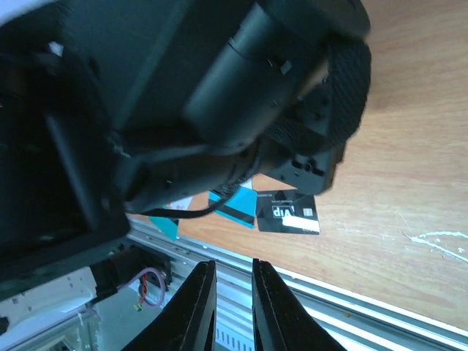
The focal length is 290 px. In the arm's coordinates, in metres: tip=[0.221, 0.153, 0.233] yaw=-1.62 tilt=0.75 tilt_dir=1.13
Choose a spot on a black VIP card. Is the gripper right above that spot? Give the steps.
Black VIP card: at (285, 211)
Where the gripper would land: (394, 175)
Offset right in the image: about -0.112 m
Offset up in the image: about -0.059 m
Image right, in the arm's axes = (cos(yaw), sin(yaw)) = (cos(-1.62), sin(-1.62)) = (-0.049, -0.999)
Image up, in the arm's axes = (-sin(yaw), cos(yaw)) = (0.999, -0.049)
Move = offset right * image right + offset up * image up = -0.112 * (-0.049, -0.999) + (-0.059) * (0.999, -0.049) = (-0.053, 0.115) m
Goal = tip + move = (0.221, 0.153) + (-0.053, 0.115) = (0.168, 0.268) m
Length of the move = sqrt((-0.053)^2 + 0.115^2) = 0.127 m
Lined up (within 0.02 m)? 0.127 >= 0.02, so no
